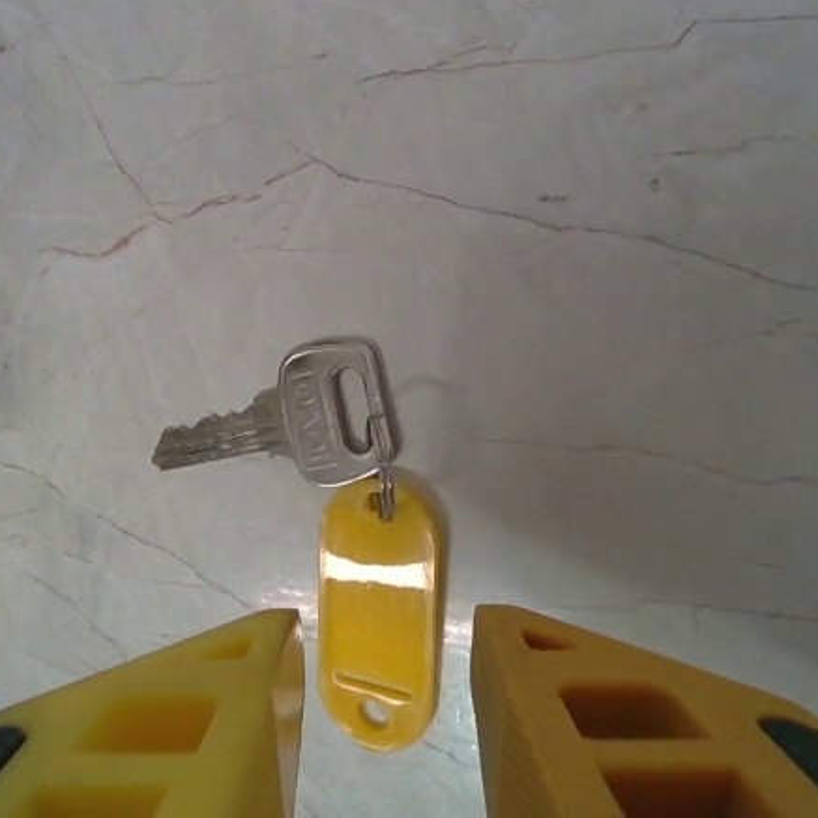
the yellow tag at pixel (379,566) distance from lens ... 125 millimeters.
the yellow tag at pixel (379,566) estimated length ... 42 millimeters.
